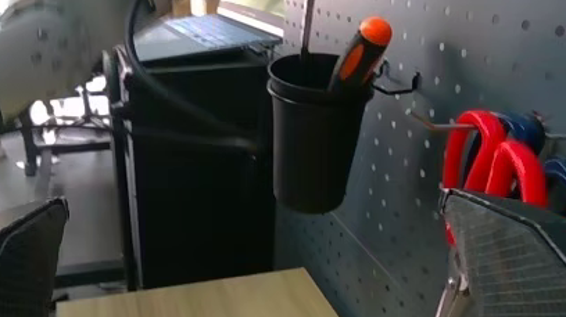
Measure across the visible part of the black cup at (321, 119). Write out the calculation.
Real size ≈ 12.8 cm
Edge pixels: (318, 54), (326, 210)
Apparent size = √((326 - 318)² + (210 - 54)²) = 156 px
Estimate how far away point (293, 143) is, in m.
0.417
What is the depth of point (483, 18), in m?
0.326
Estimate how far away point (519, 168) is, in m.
0.244
